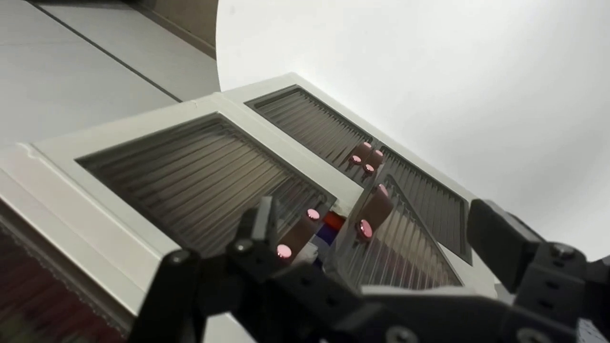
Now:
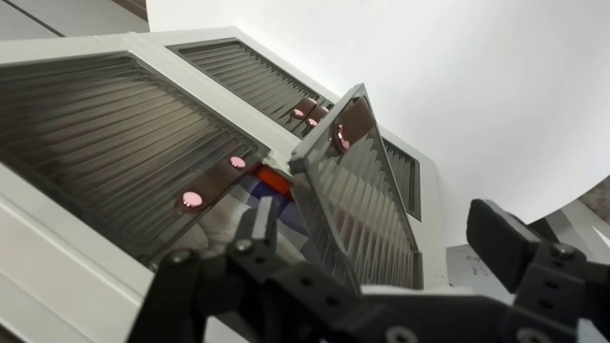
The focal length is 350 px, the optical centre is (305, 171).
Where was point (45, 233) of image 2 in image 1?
hidden
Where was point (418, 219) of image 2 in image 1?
[469, 263]
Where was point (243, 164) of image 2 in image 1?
[317, 215]
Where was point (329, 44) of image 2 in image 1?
[382, 90]
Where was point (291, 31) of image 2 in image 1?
[346, 78]
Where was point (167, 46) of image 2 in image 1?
[245, 103]
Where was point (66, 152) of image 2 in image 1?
[188, 212]
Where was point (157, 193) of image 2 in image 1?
hidden
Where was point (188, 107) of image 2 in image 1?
[267, 161]
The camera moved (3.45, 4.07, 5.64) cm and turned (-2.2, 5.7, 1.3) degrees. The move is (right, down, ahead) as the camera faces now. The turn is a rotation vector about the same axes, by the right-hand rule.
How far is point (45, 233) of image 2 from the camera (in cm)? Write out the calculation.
In image 1: hidden, so can't triangulate
Estimated depth ≈ 19.0 cm
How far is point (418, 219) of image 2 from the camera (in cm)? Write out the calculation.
In image 1: (469, 263)
Lens distortion: small
With the camera's turn undone = (469, 263) rotated by (2.2, -5.7, -1.3) degrees = (429, 242)
Parallax in y = 242 − 219 = 23 px
Pixels from centre = 242 − 171 = 71 px
Depth = (focal length × move down − pixels from centre × move ahead) / parallax = (350 × 4.07 − 71 × 5.64) / 23 = (1424.5 − 400.44) / 23 = 1024.06 / 23 = 44.5 cm
